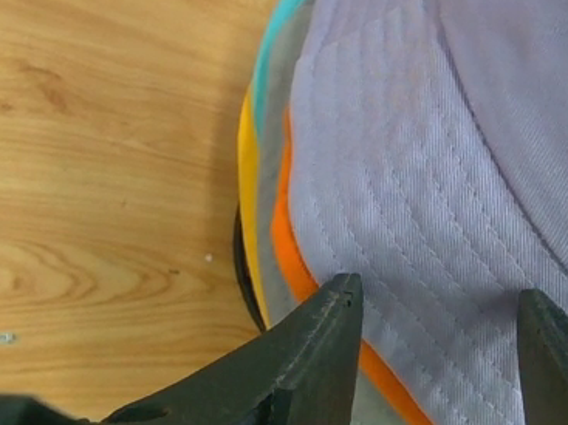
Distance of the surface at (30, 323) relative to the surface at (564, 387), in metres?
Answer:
Roughly 0.241 m
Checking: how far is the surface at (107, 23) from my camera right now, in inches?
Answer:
Roughly 13.1 in
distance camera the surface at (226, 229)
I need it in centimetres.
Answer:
Roughly 32.5 cm
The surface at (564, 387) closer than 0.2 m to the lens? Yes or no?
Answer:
Yes
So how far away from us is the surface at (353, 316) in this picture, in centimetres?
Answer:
Roughly 13.3 cm
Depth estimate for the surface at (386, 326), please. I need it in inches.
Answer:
Roughly 6.3 in
